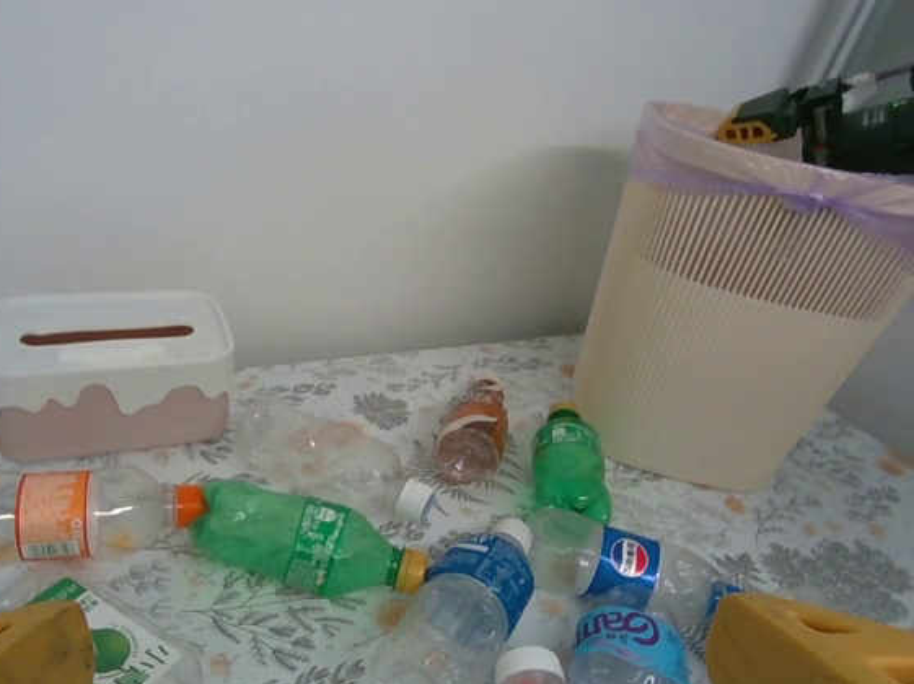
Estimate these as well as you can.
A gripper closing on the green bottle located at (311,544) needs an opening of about six centimetres.
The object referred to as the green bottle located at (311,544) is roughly fifteen centimetres long.
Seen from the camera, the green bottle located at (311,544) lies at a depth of forty-two centimetres.
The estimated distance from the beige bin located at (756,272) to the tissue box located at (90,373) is fifty-one centimetres.
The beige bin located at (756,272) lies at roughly forty-nine centimetres from the camera.
